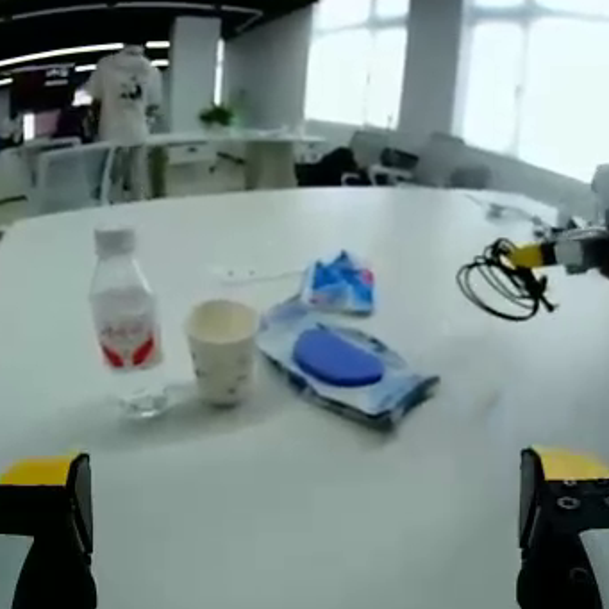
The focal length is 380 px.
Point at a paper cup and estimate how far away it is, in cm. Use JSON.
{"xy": [222, 350], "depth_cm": 31.0}
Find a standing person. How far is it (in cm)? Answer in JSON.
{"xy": [125, 97], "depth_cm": 213.8}
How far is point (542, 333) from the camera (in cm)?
49.8
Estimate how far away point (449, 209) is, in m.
1.174
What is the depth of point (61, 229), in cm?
78.8
